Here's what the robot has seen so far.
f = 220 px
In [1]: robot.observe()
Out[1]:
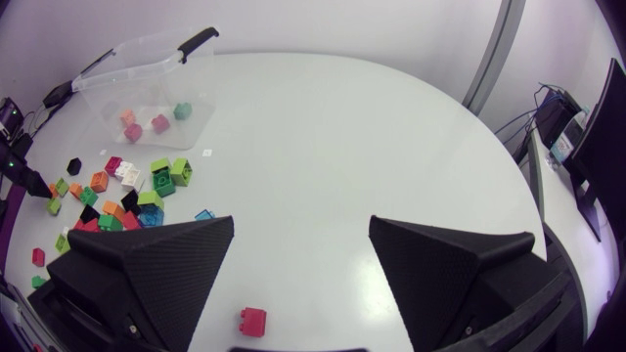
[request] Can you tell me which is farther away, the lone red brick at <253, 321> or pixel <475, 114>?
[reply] It would be pixel <475, 114>.
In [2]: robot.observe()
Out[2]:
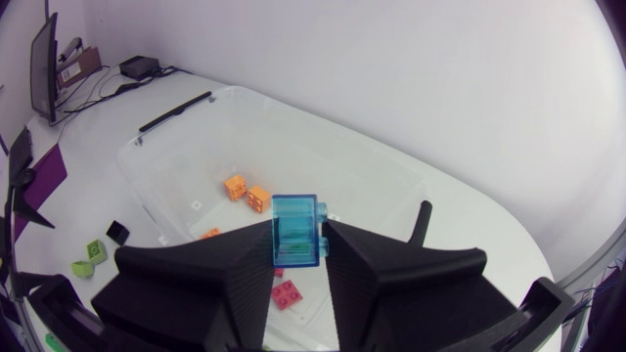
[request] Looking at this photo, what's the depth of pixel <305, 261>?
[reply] Close to 0.091 metres.
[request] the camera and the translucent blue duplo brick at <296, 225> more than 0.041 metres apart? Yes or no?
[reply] yes
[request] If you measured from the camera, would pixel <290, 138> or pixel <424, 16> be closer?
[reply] That's pixel <290, 138>.
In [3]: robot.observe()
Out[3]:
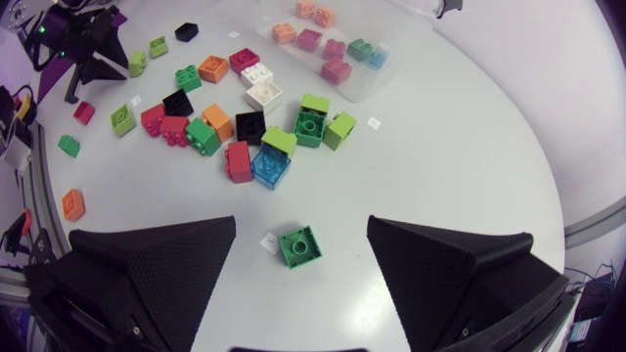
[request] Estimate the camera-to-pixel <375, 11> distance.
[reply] It's about 0.172 metres away.
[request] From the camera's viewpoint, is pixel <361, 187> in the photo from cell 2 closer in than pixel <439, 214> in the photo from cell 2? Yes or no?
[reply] yes
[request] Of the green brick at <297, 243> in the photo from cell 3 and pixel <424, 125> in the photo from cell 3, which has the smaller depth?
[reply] It's the green brick at <297, 243> in the photo from cell 3.
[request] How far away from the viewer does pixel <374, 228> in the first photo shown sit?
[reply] 0.099 metres or so.
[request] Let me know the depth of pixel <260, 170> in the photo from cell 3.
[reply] It's roughly 0.226 metres from the lens.
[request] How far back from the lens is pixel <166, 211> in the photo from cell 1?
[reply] Close to 0.280 metres.
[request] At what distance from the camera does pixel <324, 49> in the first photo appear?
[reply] Roughly 0.669 metres.
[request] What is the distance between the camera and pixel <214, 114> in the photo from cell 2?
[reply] Approximately 0.274 metres.
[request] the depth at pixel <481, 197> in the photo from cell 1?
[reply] About 0.329 metres.
